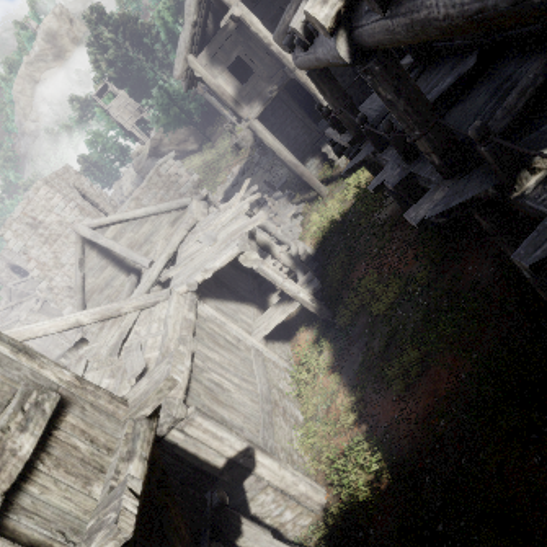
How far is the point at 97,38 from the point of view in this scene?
224 ft

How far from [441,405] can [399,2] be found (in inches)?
287

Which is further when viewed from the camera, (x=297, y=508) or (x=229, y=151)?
(x=229, y=151)

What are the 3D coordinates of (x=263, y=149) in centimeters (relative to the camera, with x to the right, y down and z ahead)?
(-60, -775, 3222)

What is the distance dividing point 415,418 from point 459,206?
5446 mm

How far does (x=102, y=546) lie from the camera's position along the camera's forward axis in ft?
11.7

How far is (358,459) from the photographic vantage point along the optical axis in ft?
33.8

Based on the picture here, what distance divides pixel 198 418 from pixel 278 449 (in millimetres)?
2530

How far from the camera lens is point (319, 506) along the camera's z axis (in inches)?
461

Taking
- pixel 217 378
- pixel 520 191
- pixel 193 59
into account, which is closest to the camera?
pixel 520 191

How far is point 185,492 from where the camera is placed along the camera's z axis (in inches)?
339

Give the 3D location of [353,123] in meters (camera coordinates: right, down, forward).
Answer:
(1.63, -3.06, 10.49)

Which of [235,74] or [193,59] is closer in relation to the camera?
[193,59]

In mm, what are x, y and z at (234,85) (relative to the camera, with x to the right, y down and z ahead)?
(-1555, -7508, 20567)

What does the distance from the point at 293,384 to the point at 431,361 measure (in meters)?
6.00

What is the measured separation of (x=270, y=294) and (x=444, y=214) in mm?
14109

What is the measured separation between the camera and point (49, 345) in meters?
46.5

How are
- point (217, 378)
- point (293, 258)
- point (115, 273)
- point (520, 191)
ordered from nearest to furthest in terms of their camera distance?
1. point (520, 191)
2. point (217, 378)
3. point (293, 258)
4. point (115, 273)

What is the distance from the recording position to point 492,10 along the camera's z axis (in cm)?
300

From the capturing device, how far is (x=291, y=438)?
43.6ft

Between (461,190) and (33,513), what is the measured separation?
17.0 ft

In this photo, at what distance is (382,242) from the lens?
1536cm

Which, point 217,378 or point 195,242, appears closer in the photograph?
point 217,378
